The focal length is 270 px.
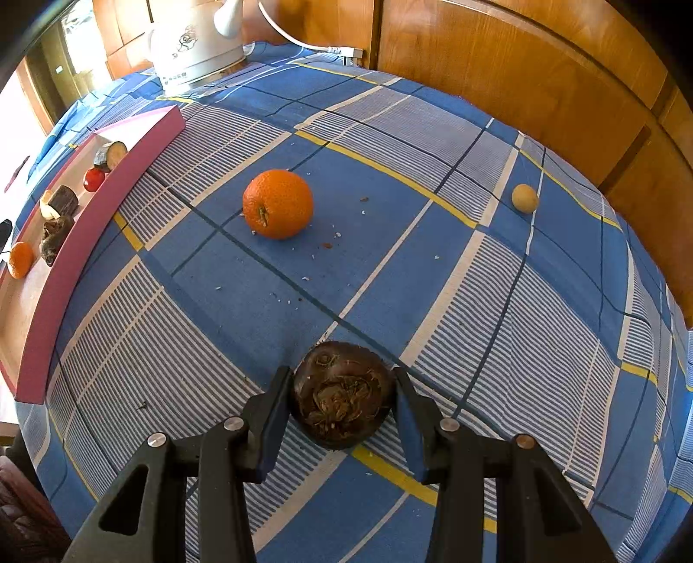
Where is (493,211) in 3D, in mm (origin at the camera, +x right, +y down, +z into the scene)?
(114, -69, 169)

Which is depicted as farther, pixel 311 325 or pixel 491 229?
pixel 491 229

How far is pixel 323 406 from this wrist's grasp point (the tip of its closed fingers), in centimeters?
3.2

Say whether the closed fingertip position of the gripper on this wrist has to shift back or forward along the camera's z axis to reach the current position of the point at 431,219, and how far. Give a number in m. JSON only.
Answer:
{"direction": "forward", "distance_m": 0.033}

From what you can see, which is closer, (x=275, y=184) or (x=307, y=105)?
(x=275, y=184)

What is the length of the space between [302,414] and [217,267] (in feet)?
0.318

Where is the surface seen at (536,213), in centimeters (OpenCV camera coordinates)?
(16.7, -7.6, 17.3)

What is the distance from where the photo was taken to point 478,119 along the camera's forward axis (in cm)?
22.2

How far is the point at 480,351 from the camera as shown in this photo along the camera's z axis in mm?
129

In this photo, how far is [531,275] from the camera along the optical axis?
5.85 inches

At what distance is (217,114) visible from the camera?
0.679 ft

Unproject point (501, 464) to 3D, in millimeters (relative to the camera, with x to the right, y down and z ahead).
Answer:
(51, 51, 62)

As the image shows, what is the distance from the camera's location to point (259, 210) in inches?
4.99

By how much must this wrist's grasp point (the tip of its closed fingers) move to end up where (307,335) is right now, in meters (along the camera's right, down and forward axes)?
(-0.018, -0.020, 0.002)

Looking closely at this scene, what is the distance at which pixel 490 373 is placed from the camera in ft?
0.409

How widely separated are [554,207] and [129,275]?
1.159 feet

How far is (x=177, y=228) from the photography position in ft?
0.501

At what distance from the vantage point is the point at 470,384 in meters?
0.122

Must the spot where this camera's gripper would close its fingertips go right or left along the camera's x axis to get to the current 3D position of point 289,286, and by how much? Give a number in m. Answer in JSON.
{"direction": "left", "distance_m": 0.028}

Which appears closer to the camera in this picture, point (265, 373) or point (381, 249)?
point (265, 373)

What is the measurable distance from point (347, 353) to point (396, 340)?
3.5cm

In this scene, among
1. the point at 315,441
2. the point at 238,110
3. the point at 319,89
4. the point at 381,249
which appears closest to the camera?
the point at 315,441

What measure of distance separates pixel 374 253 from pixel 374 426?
0.308 ft

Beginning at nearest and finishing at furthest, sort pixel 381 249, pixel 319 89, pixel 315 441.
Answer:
pixel 315 441 < pixel 381 249 < pixel 319 89

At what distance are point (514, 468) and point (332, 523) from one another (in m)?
0.086

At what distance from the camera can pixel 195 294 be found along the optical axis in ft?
0.445

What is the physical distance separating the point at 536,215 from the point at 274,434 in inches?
9.50
